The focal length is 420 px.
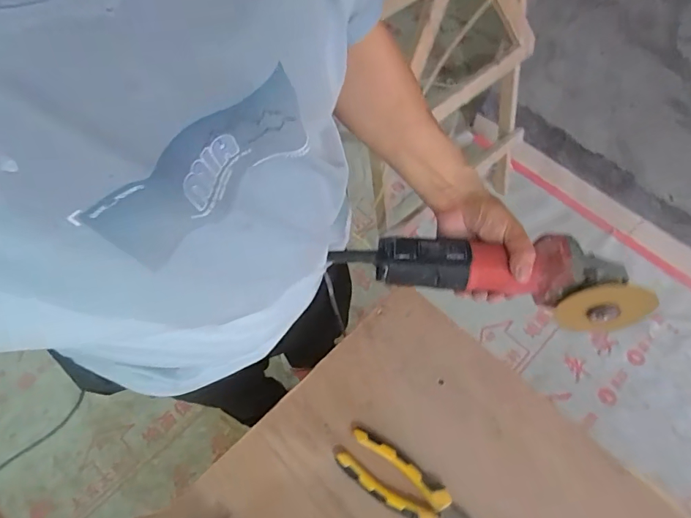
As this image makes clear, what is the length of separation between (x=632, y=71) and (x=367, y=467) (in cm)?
131.5

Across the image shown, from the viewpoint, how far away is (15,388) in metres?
1.280

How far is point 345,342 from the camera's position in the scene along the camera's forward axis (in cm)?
58.0

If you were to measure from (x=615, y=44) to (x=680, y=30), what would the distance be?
0.178m

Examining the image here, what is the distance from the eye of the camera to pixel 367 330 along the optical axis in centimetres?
58.5

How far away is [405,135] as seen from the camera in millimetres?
467

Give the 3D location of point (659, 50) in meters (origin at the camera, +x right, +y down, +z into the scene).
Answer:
(0.791, -0.524, 1.101)

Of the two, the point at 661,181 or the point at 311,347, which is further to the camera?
the point at 661,181

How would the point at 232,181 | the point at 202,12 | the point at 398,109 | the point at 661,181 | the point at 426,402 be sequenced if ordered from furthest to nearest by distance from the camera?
the point at 661,181, the point at 426,402, the point at 398,109, the point at 232,181, the point at 202,12

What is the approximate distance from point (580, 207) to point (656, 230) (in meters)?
0.240

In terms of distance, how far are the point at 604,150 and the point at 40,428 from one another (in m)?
1.969

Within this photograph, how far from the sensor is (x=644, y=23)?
110.4 centimetres

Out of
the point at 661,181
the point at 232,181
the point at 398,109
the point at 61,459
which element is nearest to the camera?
the point at 232,181

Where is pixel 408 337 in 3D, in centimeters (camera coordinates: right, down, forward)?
(8.7, 10.8, 57.8)

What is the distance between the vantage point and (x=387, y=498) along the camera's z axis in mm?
470

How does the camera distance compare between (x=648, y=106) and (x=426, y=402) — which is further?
(x=648, y=106)

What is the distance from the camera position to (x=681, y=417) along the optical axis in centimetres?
129.1

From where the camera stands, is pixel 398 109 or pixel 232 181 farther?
pixel 398 109

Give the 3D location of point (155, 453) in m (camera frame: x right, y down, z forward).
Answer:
(-0.548, 0.561, 1.196)

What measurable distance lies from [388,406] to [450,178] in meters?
0.293

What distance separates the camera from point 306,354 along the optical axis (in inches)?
46.43

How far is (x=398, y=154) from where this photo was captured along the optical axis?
47.6cm

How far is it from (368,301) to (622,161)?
93.2 centimetres
